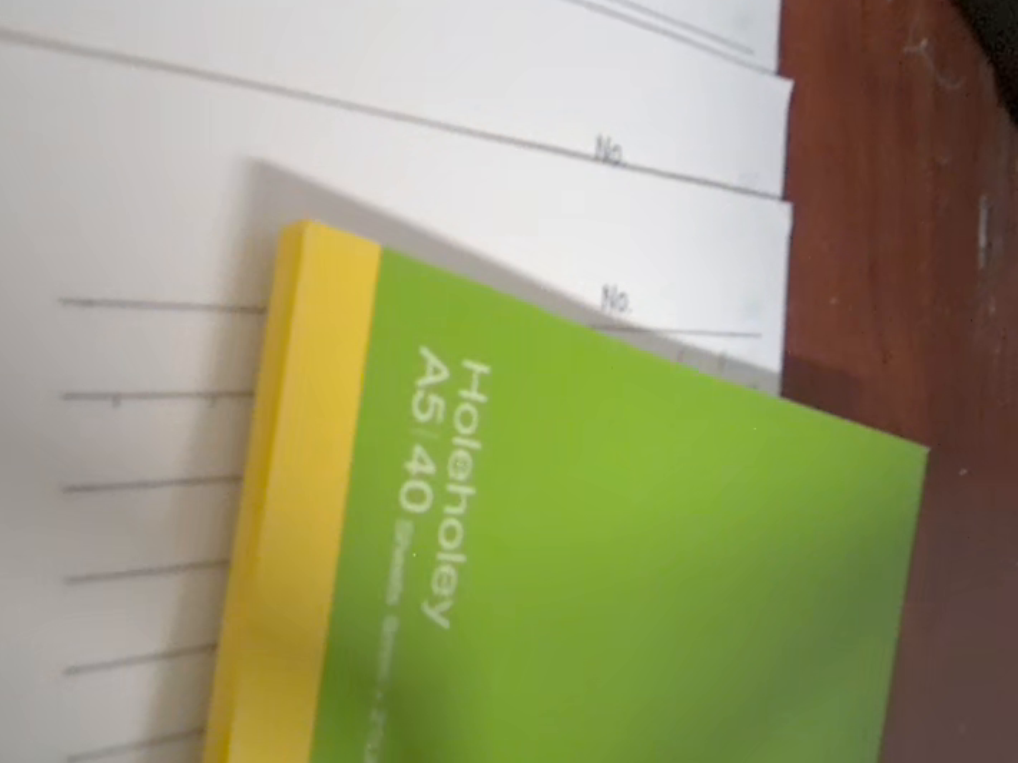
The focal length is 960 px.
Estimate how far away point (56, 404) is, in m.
0.089
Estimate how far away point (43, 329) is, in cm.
8.8
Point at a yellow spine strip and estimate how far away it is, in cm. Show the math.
Position in the image: (262, 666)
Opposite edges: (205, 741), (312, 756)
Size in the image = √((312 − 205)² + (756 − 741)²) = 108 px
True size ≈ 1.1 cm
Depth = focal length × true size / size in the image = 960 × 1.1 / 108 = 9.8 cm
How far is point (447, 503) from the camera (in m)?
0.106
